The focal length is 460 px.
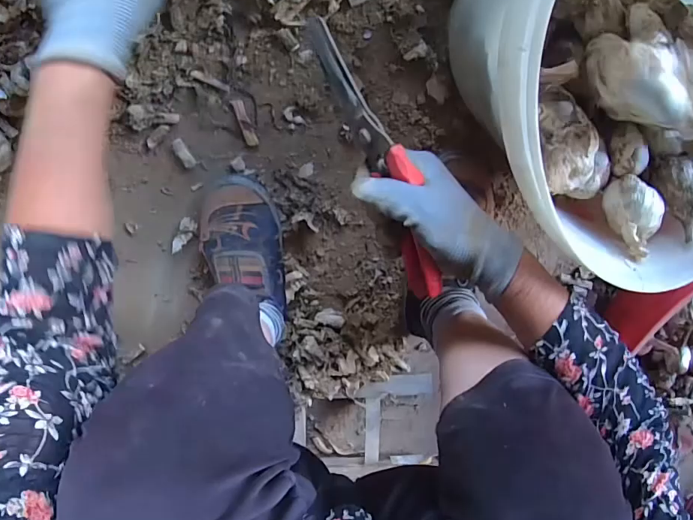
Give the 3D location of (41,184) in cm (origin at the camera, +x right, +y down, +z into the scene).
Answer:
(-17.1, -4.8, 22.2)

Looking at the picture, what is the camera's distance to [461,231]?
31.8 cm

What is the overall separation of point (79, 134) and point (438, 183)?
0.781 feet

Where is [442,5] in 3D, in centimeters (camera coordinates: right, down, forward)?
(11.1, -24.2, 39.7)

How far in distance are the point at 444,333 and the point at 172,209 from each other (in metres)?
0.330

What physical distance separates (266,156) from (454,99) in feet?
0.688

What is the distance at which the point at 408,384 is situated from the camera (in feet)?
2.135

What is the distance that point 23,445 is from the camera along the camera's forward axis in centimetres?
16.6

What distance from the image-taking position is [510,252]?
0.316 metres

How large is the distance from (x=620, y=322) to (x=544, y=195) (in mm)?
376

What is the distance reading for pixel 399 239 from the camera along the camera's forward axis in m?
0.365

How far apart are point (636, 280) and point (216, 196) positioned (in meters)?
0.396

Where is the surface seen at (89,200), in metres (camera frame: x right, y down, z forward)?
(-0.153, -0.040, 0.249)

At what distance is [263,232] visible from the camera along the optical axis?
479 mm

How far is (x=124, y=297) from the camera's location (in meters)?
0.585

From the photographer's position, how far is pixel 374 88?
44.6 centimetres

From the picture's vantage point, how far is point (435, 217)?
31.6cm
